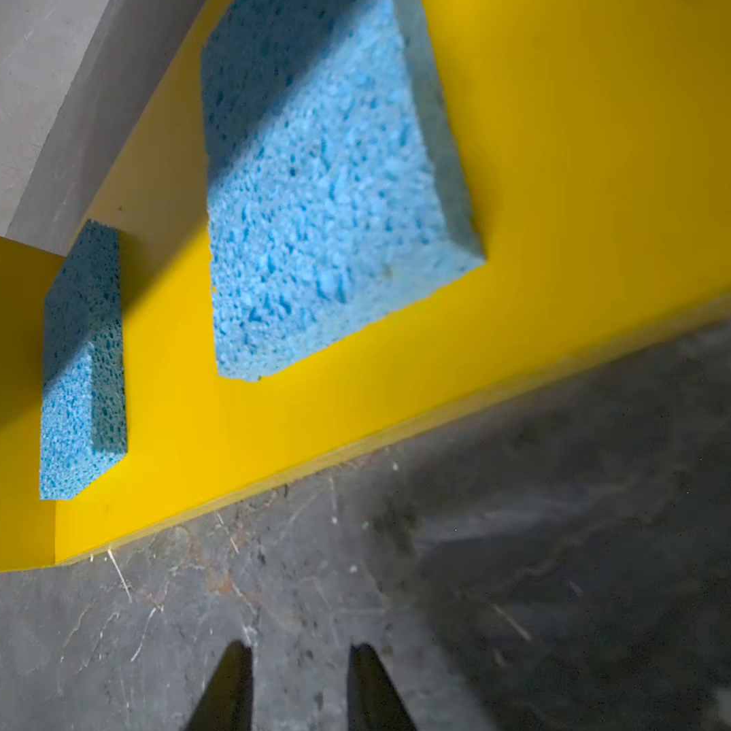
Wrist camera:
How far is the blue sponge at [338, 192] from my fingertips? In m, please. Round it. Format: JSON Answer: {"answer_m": 0.10}
